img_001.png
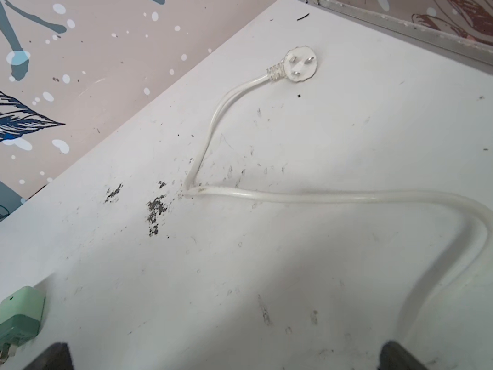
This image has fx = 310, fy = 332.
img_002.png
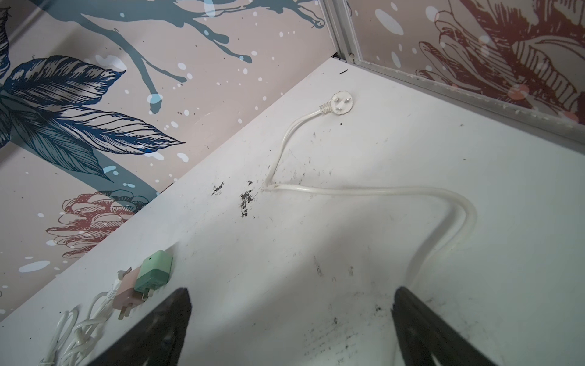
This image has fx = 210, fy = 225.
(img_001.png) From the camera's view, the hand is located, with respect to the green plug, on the right.
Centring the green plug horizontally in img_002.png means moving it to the right.
